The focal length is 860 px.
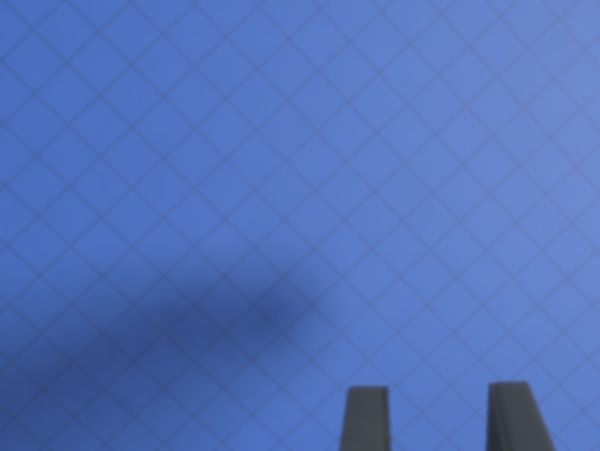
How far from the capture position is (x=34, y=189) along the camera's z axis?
0.618 ft

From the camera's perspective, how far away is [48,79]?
0.601 feet

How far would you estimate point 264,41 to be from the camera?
182mm

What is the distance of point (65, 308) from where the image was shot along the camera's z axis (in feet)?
0.638

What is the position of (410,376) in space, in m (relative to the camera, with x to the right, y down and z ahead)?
(0.026, 0.035, 0.200)

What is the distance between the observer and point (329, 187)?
190mm

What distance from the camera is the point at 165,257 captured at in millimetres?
192

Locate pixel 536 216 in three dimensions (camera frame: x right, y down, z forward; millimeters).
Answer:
(54, -2, 192)

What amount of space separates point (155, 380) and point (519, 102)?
10.2cm

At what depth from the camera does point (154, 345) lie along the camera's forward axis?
19.7 centimetres

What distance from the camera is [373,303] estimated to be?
196mm

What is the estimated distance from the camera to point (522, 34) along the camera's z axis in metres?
0.183

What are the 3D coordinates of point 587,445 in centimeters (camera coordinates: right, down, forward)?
(6.9, 5.3, 20.5)
